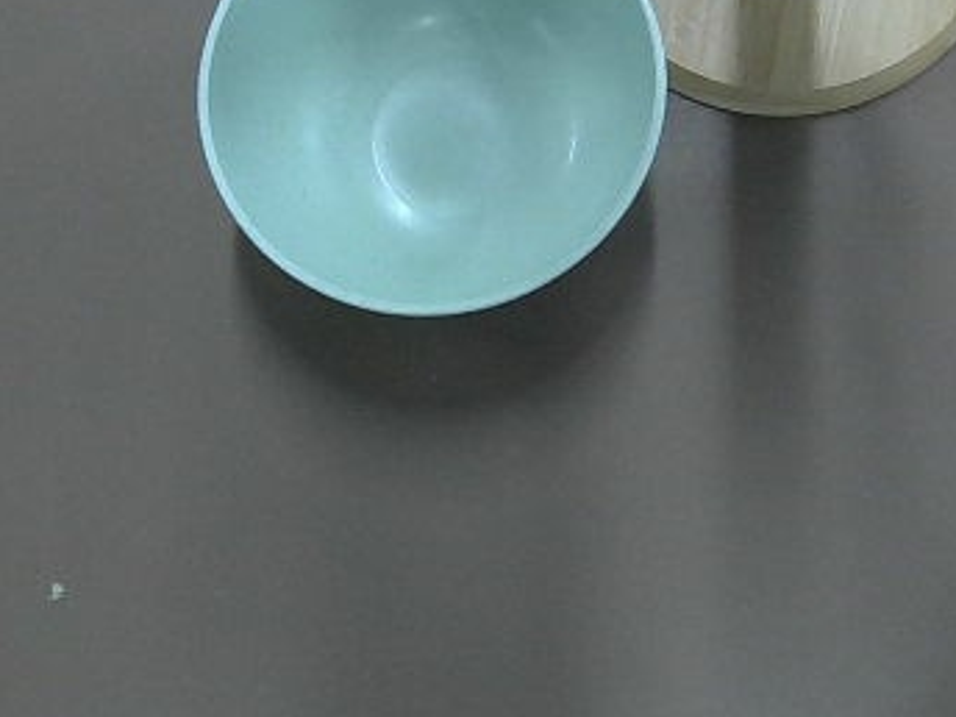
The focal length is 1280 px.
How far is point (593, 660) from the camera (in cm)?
39.0
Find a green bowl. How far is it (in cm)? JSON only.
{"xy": [437, 73], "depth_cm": 41.5}
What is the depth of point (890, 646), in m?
0.386
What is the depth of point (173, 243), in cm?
42.0
